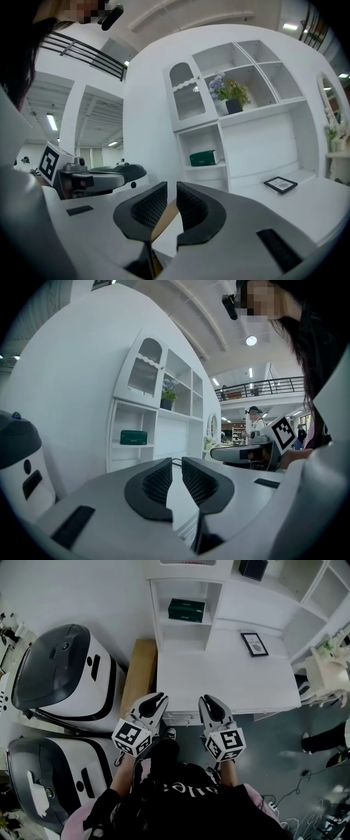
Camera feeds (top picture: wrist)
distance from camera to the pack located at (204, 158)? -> 47.1 centimeters
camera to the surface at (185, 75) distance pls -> 54.6 centimeters
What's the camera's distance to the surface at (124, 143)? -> 130.5 centimeters
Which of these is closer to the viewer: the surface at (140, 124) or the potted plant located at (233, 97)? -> the potted plant located at (233, 97)
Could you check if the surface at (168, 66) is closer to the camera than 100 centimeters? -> yes
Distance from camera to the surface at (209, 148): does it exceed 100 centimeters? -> no
